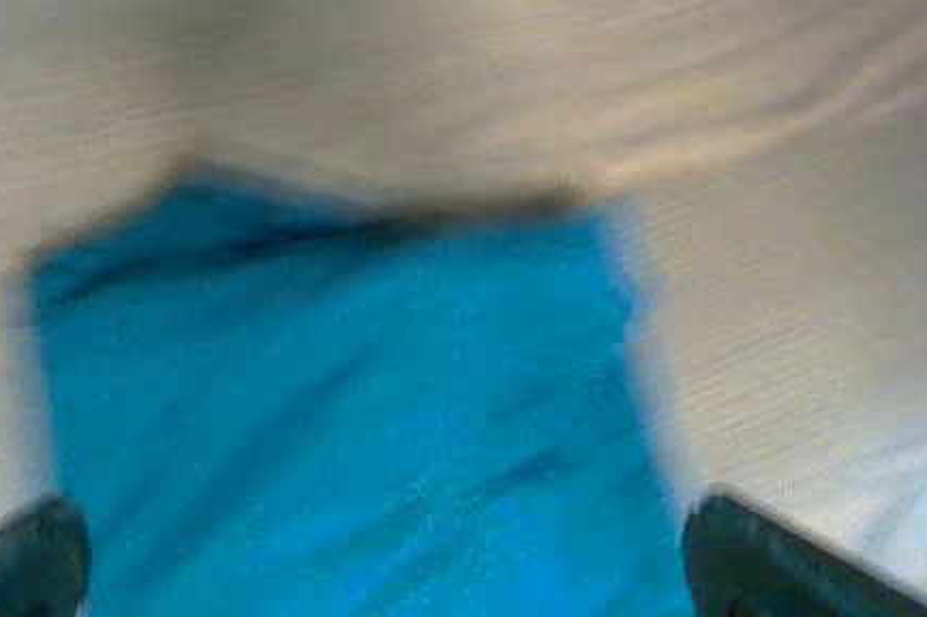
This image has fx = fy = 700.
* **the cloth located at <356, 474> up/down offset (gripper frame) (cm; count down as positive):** 12.9
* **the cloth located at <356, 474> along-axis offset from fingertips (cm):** 15.8
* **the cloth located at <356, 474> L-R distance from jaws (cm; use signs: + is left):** 1.3
